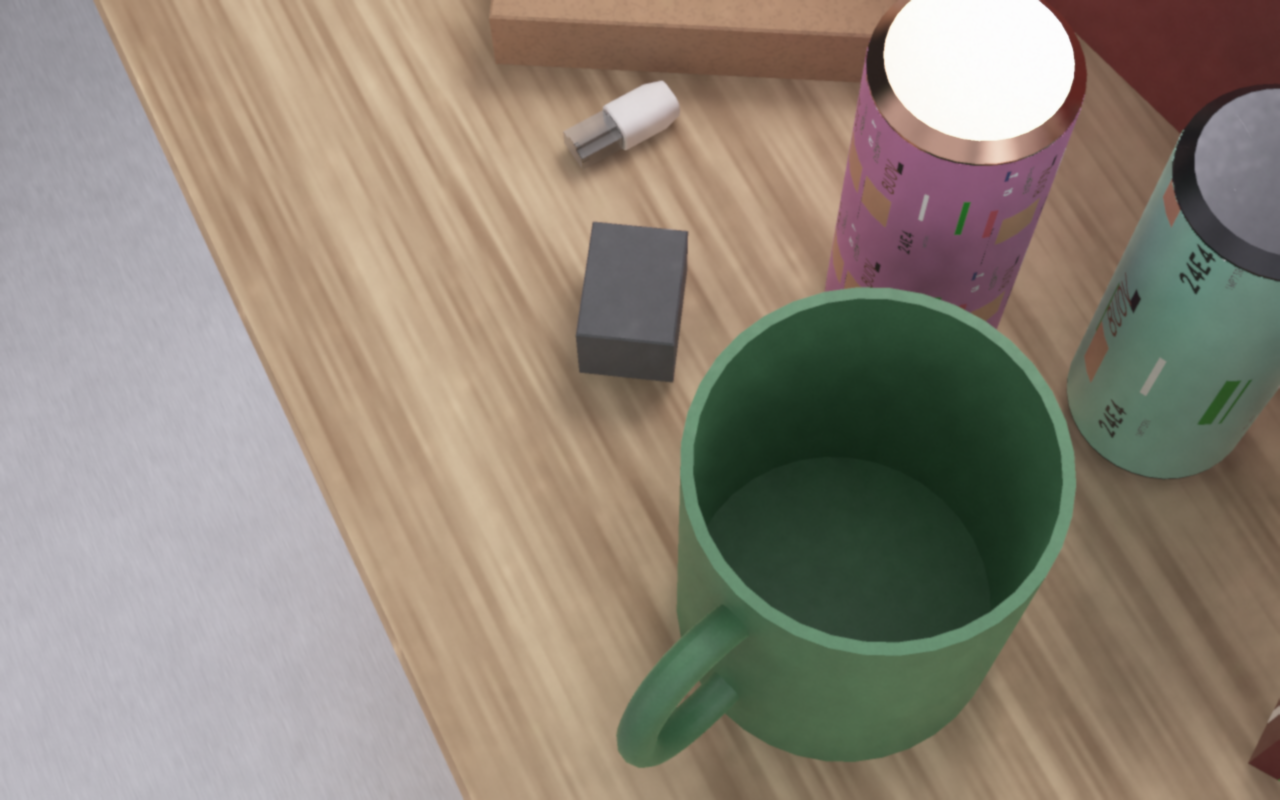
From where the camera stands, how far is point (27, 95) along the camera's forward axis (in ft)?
5.601

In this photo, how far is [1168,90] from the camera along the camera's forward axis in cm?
58.6

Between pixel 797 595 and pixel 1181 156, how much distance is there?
0.546 feet

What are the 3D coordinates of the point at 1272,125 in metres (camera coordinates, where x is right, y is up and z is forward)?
(0.148, 0.064, 0.441)

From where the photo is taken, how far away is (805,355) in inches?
18.82

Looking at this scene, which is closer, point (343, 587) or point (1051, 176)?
point (1051, 176)

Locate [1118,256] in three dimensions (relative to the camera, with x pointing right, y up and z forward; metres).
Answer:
(0.147, 0.044, 0.578)

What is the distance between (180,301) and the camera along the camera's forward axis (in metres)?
1.623

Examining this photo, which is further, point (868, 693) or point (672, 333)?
point (672, 333)

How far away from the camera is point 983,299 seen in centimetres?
51.4

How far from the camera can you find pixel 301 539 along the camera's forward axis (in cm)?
153.6

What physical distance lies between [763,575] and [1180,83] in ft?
0.662

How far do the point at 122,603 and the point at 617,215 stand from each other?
1.040m

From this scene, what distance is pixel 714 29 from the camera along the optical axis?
58.1 cm

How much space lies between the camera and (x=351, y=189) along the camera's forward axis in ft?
1.936

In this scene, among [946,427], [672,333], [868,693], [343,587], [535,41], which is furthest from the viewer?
[343,587]

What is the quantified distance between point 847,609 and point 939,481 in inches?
1.77
